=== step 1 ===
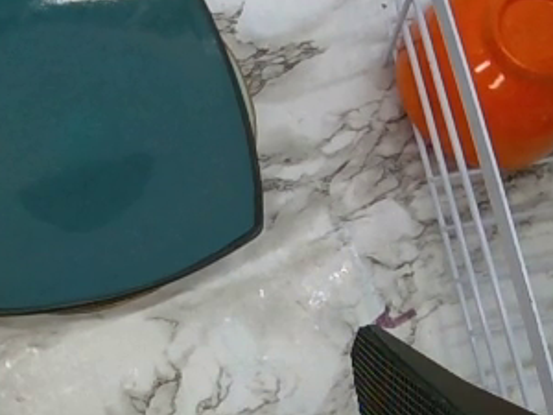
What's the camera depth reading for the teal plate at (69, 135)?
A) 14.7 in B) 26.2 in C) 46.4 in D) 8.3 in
A
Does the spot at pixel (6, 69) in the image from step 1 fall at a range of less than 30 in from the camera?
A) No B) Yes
B
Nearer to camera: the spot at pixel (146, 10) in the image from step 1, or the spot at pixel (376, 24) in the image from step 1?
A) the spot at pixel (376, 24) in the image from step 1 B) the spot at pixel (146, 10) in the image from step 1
B
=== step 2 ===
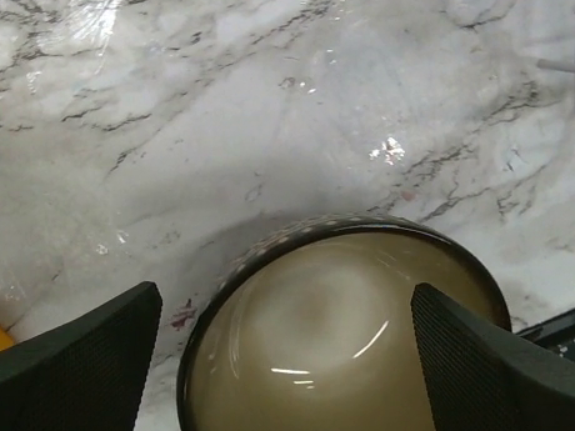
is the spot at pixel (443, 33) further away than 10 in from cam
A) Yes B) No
B
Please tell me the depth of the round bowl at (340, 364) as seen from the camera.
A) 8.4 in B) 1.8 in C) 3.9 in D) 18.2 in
A
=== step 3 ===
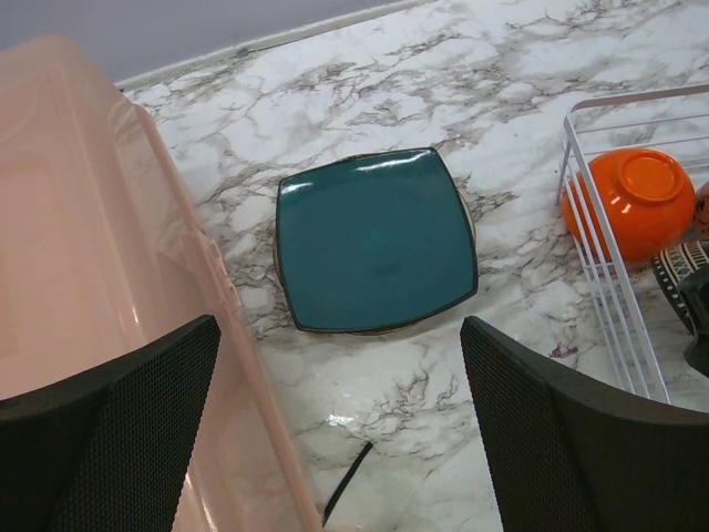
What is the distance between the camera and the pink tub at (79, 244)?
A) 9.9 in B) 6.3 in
A
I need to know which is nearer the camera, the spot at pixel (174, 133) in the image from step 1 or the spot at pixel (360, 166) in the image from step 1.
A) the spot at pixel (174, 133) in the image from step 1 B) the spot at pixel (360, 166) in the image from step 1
A
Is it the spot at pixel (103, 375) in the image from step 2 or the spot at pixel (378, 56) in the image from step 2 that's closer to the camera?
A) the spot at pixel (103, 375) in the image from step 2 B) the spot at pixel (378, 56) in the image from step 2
A
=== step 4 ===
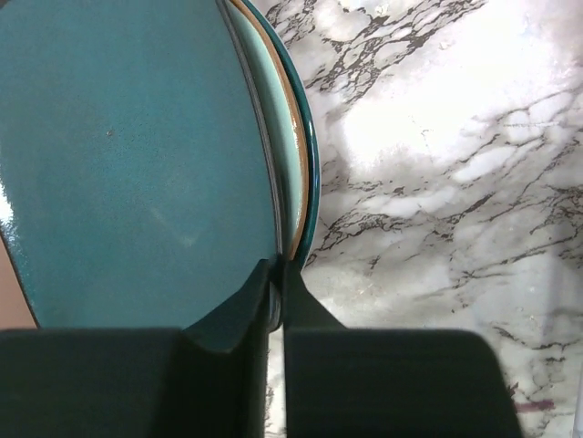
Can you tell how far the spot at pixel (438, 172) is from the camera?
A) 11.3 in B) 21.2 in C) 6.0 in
C
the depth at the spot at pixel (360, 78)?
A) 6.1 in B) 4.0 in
A
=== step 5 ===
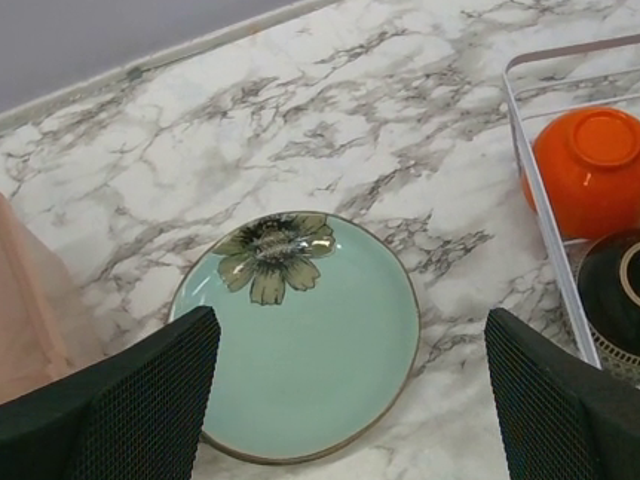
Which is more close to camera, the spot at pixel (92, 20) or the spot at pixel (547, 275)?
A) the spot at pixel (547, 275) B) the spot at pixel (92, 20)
A
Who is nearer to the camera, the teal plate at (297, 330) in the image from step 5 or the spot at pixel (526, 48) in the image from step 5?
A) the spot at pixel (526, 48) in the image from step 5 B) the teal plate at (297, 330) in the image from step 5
B
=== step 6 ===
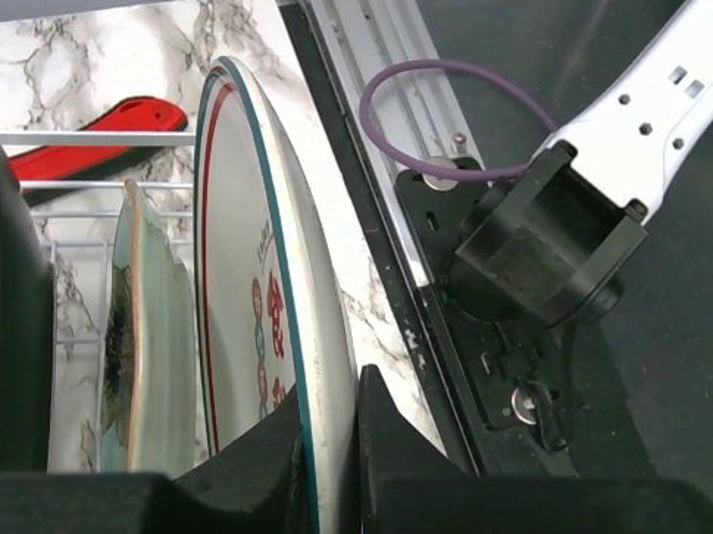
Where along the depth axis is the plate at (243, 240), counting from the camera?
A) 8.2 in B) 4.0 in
A
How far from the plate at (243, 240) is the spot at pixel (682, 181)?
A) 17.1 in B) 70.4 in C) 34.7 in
A
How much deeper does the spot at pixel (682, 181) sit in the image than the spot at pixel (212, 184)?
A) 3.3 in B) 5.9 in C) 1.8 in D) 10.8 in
D
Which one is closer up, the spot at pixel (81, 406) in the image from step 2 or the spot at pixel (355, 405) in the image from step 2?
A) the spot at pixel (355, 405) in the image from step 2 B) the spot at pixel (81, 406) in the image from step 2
B
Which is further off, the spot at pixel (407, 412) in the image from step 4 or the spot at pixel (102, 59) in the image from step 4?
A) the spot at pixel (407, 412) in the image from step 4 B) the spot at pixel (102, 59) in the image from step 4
B
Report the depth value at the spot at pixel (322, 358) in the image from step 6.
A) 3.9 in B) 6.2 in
A
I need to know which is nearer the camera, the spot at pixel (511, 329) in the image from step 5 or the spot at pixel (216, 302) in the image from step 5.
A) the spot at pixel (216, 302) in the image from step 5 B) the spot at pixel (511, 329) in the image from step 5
B
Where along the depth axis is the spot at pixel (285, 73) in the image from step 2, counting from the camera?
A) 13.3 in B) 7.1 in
B
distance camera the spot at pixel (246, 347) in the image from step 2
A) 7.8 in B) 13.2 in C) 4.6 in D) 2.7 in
A
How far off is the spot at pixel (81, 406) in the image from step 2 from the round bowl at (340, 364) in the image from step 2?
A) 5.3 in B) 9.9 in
A
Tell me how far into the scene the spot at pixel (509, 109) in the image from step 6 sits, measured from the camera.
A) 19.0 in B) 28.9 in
A
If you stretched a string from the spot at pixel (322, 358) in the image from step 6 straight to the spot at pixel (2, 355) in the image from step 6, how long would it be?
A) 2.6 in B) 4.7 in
B
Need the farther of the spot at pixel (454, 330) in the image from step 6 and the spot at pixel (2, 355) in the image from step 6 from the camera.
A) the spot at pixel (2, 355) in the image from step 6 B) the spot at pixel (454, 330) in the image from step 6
B
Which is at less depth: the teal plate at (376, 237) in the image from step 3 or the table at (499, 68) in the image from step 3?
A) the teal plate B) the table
A
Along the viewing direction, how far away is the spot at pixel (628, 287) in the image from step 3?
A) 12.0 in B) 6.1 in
A
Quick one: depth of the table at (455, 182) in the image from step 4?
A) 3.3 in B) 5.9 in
B
